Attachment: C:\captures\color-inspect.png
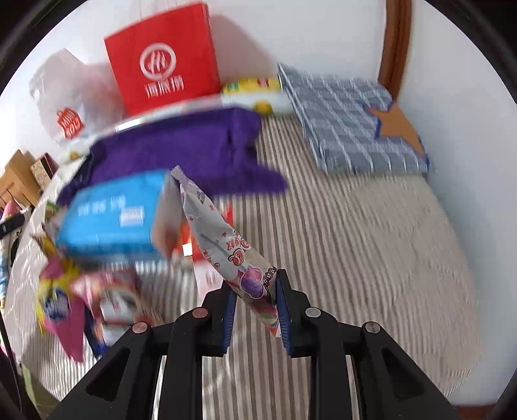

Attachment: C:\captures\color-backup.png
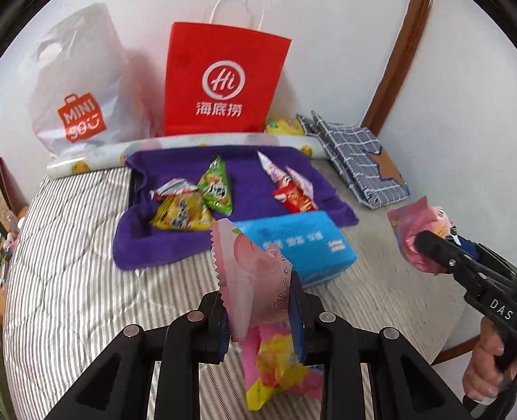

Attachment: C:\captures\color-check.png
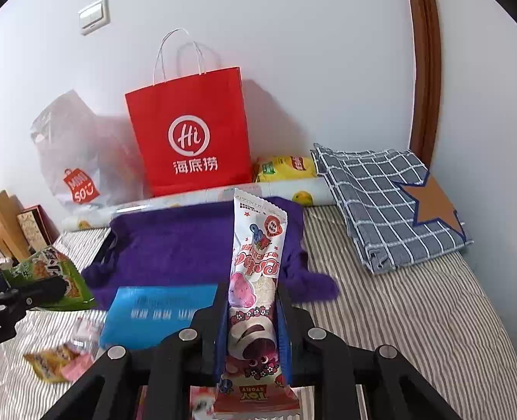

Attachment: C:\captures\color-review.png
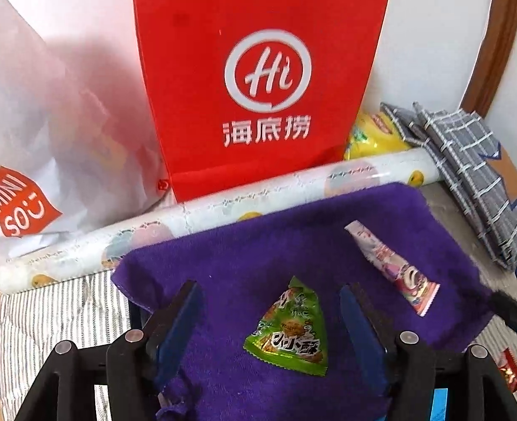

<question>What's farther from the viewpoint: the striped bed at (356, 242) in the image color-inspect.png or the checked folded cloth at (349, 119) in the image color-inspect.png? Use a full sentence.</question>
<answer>In terms of distance to the camera, between the striped bed at (356, 242) in the image color-inspect.png and the checked folded cloth at (349, 119) in the image color-inspect.png the larger belongs to the checked folded cloth.</answer>
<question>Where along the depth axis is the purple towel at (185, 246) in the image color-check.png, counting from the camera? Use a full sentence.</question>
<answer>The photo places the purple towel at (185, 246) in the image color-check.png at a depth of 38.9 cm.</answer>
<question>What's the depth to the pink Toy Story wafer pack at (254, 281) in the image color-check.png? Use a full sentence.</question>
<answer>From the look of it, the pink Toy Story wafer pack at (254, 281) in the image color-check.png is 10.2 cm from the camera.</answer>
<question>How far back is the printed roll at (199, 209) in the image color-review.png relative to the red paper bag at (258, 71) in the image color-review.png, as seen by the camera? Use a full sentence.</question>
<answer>The depth gap between the red paper bag at (258, 71) in the image color-review.png and the farther printed roll at (199, 209) in the image color-review.png is 3.4 cm.</answer>
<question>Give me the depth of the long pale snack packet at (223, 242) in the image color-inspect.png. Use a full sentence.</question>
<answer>The distance between the camera and the long pale snack packet at (223, 242) in the image color-inspect.png comes out to 9.6 cm.</answer>
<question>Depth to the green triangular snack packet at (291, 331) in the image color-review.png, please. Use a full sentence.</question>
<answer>Along the camera's viewing axis, the green triangular snack packet at (291, 331) in the image color-review.png is 17.6 cm out.</answer>
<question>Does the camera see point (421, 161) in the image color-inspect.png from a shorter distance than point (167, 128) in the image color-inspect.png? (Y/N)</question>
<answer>Y</answer>
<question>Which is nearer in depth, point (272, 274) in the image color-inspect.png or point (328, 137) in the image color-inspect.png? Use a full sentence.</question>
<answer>Point (272, 274) in the image color-inspect.png and point (328, 137) in the image color-inspect.png differ in depth, and the closer of them is point (272, 274) in the image color-inspect.png.</answer>
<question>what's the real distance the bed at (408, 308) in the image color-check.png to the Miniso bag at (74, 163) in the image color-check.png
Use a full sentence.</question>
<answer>The estimated distance from the Miniso bag at (74, 163) in the image color-check.png to the bed at (408, 308) in the image color-check.png is 65.8 cm.</answer>
